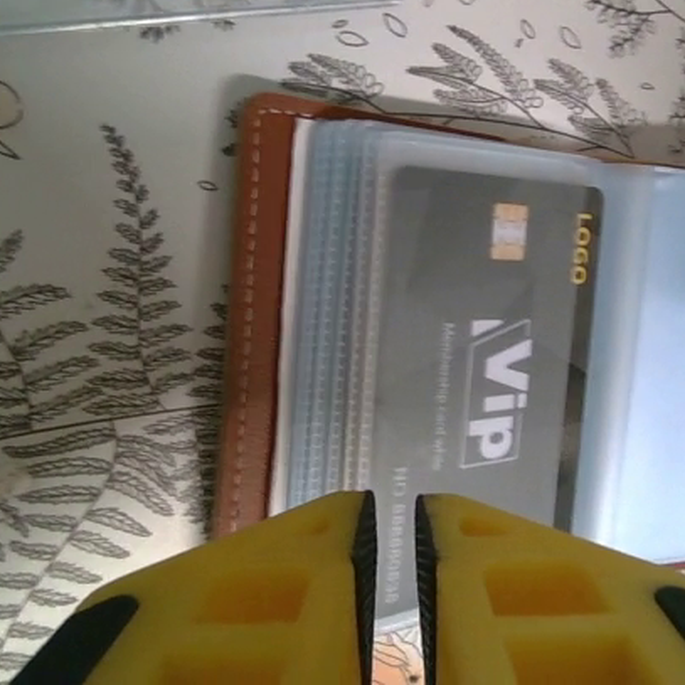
<question>Are my finger tips less than 8 centimeters off from the grey VIP credit card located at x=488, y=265?</question>
<answer>yep</answer>
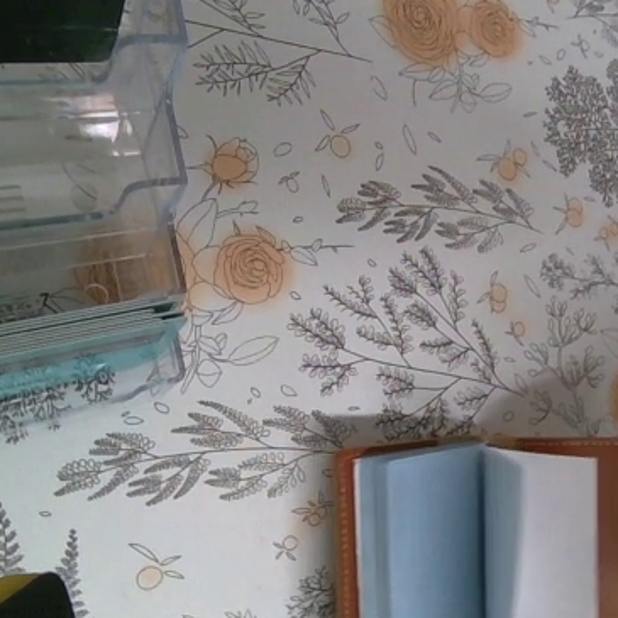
<question>Are my finger tips less than 10 centimeters off from the organizer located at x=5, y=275?</question>
<answer>nope</answer>
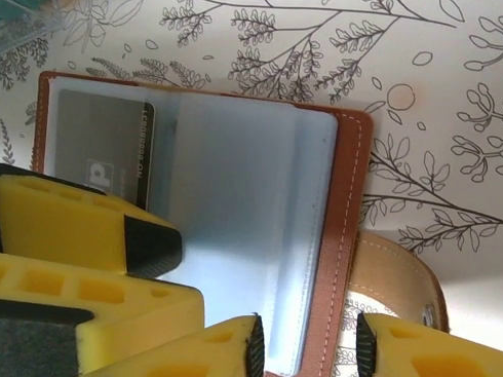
<question>Are my finger tips less than 27 centimeters off from the grey VIP card?</question>
<answer>yep</answer>
